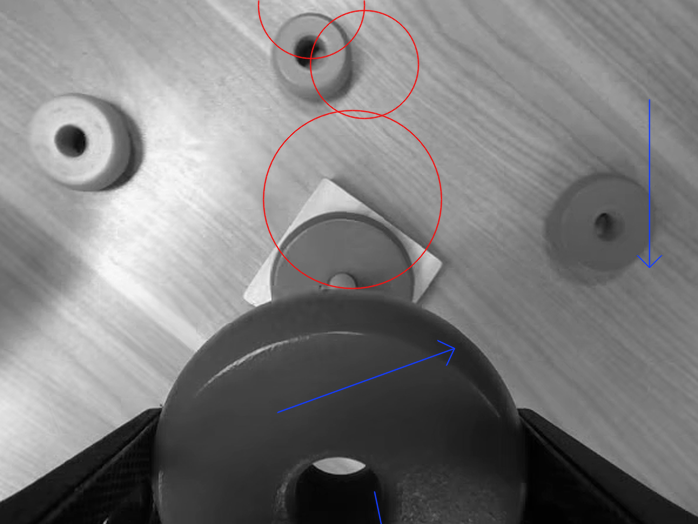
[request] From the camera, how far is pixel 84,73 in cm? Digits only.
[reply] 25.9
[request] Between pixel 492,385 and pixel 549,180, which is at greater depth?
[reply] pixel 549,180
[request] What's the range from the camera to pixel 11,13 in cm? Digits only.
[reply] 25.4
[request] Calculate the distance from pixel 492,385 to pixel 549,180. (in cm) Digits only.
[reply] 22.9
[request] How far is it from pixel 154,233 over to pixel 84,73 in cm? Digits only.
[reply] 9.9
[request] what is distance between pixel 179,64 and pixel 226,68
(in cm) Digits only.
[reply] 2.7
